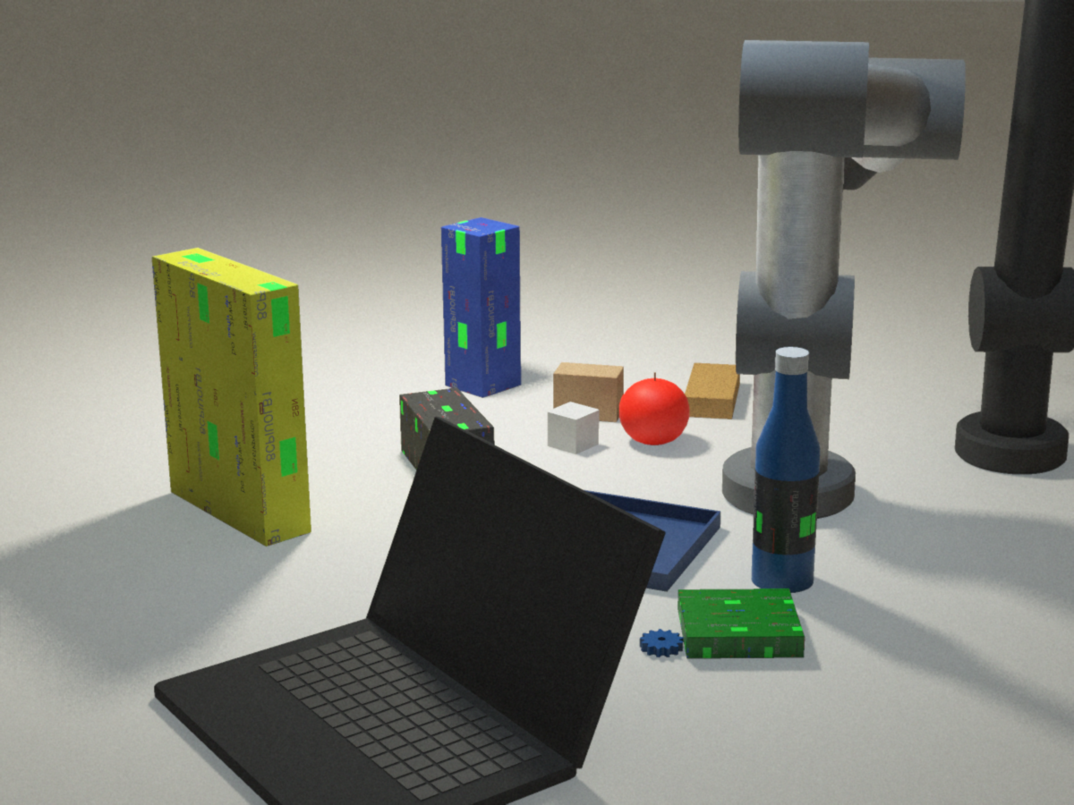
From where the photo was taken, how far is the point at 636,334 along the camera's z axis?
2.465 m

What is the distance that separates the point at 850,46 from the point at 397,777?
797 mm

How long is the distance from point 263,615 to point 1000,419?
856 millimetres

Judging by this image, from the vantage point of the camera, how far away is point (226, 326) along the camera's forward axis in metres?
1.750

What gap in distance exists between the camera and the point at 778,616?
158.7 centimetres

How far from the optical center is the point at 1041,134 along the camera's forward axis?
1829 mm

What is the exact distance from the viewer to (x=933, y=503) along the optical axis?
6.192 feet

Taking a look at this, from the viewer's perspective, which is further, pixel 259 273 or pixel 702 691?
pixel 259 273

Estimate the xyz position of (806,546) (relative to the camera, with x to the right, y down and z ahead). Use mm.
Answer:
(255, 136, 1672)

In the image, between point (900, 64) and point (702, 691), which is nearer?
point (702, 691)

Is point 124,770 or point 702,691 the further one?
point 702,691

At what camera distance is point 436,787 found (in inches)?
52.73

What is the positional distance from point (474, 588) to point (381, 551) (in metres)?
0.294

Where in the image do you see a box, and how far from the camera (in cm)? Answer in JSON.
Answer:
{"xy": [590, 387], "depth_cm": 212.0}

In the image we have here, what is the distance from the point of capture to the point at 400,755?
1.383 metres

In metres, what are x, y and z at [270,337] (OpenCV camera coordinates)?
(-0.260, -0.063, 1.730)

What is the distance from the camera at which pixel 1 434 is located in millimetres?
2104

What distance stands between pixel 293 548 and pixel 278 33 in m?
3.849
